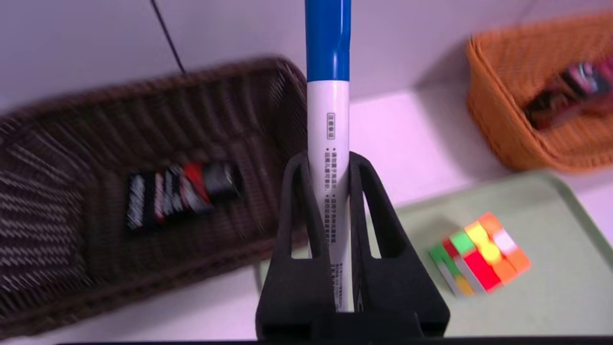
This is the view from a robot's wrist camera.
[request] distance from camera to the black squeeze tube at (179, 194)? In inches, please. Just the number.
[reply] 12.2
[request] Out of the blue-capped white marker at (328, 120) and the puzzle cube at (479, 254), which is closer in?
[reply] blue-capped white marker
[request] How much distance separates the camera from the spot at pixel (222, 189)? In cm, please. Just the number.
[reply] 30.8
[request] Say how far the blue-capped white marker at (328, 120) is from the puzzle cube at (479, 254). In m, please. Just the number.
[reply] 0.253
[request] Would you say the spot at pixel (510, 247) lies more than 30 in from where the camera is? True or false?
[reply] False
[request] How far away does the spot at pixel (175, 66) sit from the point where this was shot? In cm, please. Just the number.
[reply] 29.8
